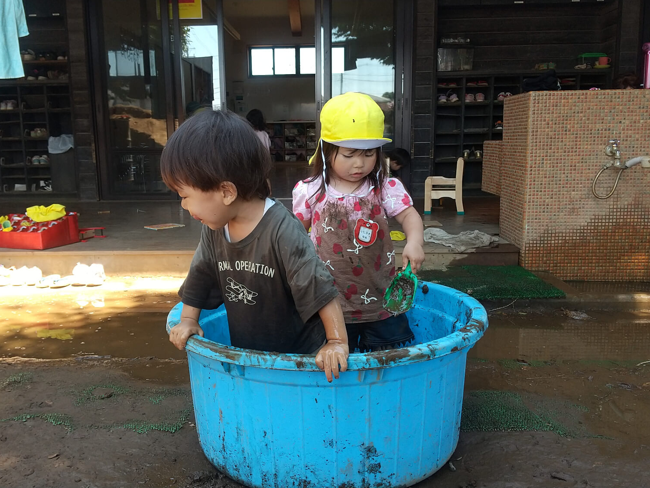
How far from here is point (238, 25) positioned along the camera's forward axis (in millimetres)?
18037

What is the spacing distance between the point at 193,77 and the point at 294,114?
37.1ft

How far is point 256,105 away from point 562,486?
18.7 m

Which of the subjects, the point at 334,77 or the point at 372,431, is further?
the point at 334,77

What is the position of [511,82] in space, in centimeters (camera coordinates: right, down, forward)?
(284, -247, 939)

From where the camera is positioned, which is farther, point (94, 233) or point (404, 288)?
point (94, 233)

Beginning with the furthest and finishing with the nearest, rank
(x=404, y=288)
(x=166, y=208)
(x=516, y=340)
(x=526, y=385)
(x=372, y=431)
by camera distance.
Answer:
1. (x=166, y=208)
2. (x=516, y=340)
3. (x=526, y=385)
4. (x=404, y=288)
5. (x=372, y=431)

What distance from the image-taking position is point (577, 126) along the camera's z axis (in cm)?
427

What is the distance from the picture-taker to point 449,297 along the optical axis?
2.41 metres

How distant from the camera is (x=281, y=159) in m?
18.2

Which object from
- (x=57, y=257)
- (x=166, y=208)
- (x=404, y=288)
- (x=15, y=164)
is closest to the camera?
(x=404, y=288)

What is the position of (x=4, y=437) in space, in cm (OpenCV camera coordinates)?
(-119, 72, 220)

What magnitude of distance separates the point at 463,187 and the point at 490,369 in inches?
267

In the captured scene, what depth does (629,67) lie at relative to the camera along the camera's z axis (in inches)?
352

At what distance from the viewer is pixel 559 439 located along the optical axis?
7.28 feet

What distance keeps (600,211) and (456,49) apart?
17.2 feet

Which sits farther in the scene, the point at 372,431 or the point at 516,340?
the point at 516,340

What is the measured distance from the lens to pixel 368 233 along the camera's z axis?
88.3 inches

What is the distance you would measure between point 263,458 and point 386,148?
7096 mm

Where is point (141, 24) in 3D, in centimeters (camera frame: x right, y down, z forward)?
(-251, -299, 817)

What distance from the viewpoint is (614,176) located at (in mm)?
4355

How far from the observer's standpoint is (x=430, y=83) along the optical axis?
854 cm

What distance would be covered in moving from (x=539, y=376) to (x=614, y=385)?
304 mm
